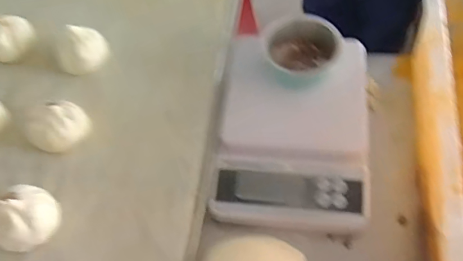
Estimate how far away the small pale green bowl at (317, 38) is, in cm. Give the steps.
Edges: (263, 53), (344, 54)
True size: about 8.9 cm
Size in pixels = sqrt((344 - 263)^2 + (54 - 53)^2) = 81 px
Focal length: about 450 px
Distance = focal length * true size / size in pixels = 450 * 8.9 / 81 = 49.4 cm
